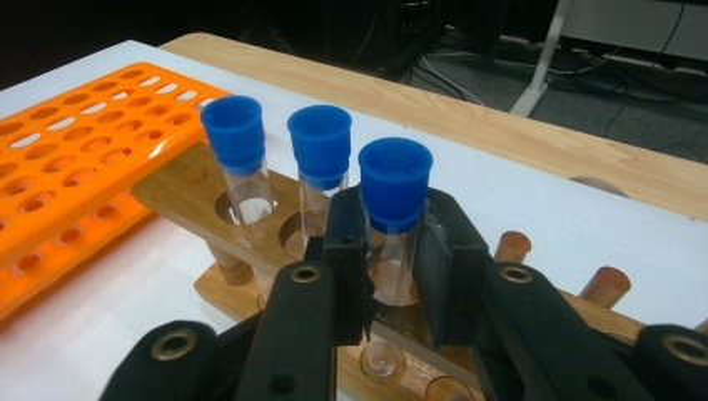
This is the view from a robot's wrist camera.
Toward which side of the image, left or right, must the wooden test-tube rack located at (181, 191) move to be horizontally centred?
Answer: right
The wooden test-tube rack located at (181, 191) is where the orange plastic rack located at (87, 141) needs to go. Does it have to move closer to the camera or farther from the camera?
Answer: closer
quick depth q: does the orange plastic rack located at (87, 141) need to go farther from the cam or closer to the cam to get to the blue cap located at (394, 157)?
Answer: closer
Which way must the blue cap located at (394, 157) move to reach the wooden test-tube rack located at (181, 191), left or right?
Answer: left
In the picture, would the orange plastic rack located at (87, 141) be moved right or left to get to the blue cap located at (394, 157)?
Answer: right
Compared with 3 cm, is the blue cap located at (394, 157) wider? Write 1 for yes and 0 for no.
Answer: 0
